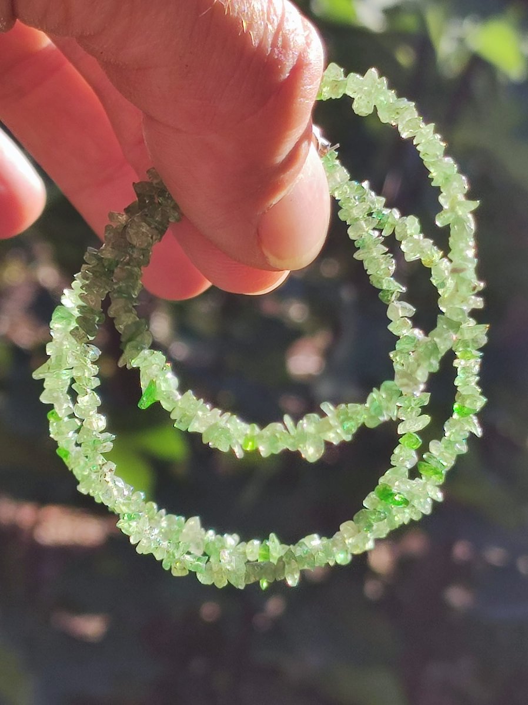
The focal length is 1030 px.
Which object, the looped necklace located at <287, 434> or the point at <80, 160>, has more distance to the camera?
The point at <80, 160> is deeper.

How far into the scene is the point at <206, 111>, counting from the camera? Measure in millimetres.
About 141 mm.

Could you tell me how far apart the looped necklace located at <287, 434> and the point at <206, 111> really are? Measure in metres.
Somewhere around 0.047 m.

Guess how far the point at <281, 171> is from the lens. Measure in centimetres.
The camera is 14.8 cm from the point at <281, 171>.

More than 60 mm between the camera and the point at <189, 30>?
Yep

